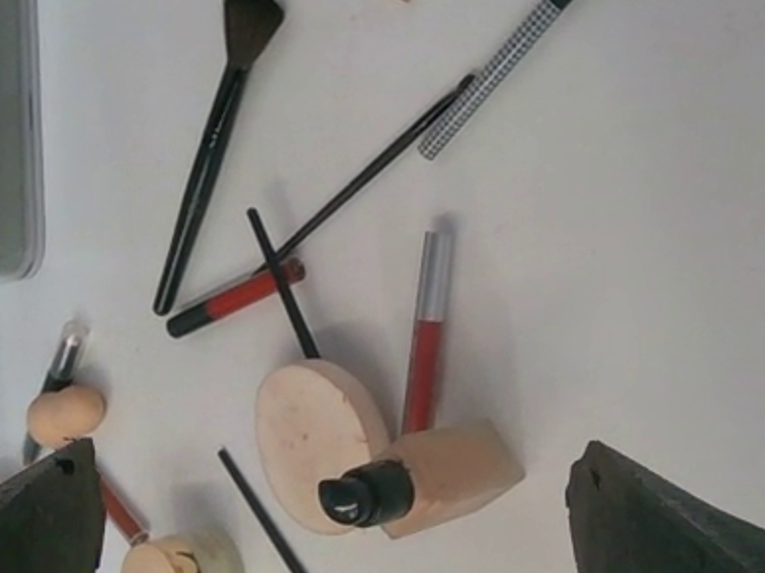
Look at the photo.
**On a mirror-reversed display of this view, which side of the small beige bottle at pixel <445, 471> would the round compact at pixel <323, 435> show up on, left or right? Return JSON.**
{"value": "right"}

**If the image were rotated 180 degrees, which side of the round compact at pixel <323, 435> would the small beige bottle at pixel <445, 471> be on, right or left? Return JSON.**
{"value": "left"}

